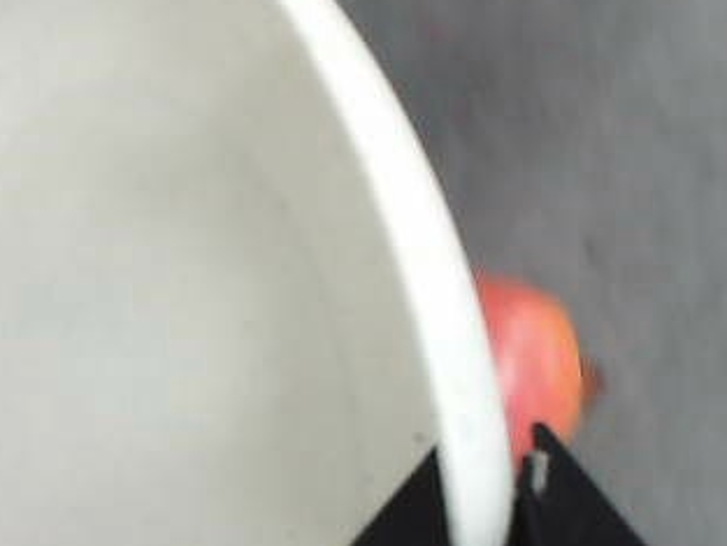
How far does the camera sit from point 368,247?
0.463 ft

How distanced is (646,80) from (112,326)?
370 millimetres

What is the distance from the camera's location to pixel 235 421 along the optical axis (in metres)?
0.17

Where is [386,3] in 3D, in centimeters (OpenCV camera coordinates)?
(1.1, -13.2, 51.0)

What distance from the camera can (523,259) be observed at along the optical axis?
0.47 m

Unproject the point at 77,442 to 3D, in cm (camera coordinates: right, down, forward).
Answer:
(-5.2, 3.1, 20.6)

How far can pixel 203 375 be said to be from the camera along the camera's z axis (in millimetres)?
178

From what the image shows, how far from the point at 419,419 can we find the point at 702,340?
0.35 metres

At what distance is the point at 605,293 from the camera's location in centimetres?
46.5

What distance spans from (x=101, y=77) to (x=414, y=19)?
34.2cm

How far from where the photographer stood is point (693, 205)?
47.9 cm

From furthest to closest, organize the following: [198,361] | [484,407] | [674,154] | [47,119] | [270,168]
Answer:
[674,154]
[47,119]
[198,361]
[270,168]
[484,407]

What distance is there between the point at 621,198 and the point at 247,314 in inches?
13.48

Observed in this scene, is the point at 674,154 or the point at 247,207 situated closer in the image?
the point at 247,207

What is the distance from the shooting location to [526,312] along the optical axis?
39.1 cm

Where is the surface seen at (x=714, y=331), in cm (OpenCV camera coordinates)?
(15.6, 2.7, 45.9)

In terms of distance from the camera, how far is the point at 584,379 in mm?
439

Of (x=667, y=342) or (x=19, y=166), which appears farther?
(x=667, y=342)

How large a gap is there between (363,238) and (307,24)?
0.04 m

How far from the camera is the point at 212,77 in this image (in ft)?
0.54

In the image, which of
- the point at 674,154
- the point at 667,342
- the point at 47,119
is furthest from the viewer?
the point at 674,154

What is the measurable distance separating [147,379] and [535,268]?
0.990 feet

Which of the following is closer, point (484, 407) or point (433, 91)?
point (484, 407)
